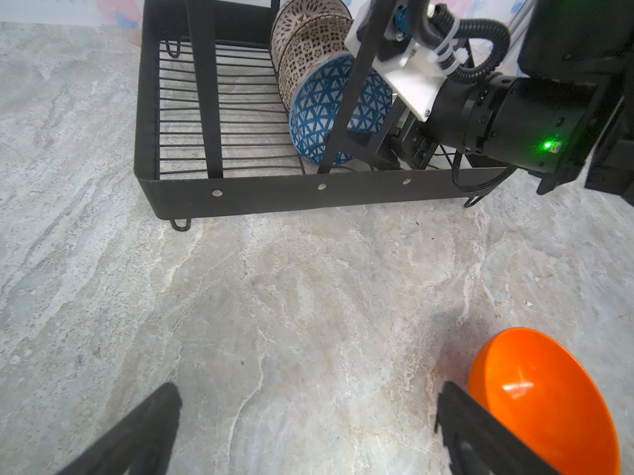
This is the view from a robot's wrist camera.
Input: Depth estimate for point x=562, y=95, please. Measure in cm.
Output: 18 centimeters
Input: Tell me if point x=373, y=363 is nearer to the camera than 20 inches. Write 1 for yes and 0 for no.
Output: 1
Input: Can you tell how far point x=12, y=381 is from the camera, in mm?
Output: 181 millimeters
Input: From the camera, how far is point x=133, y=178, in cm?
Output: 28 centimeters
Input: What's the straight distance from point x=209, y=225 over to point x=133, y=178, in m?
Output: 0.10 meters
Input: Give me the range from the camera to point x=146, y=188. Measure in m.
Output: 0.20 meters
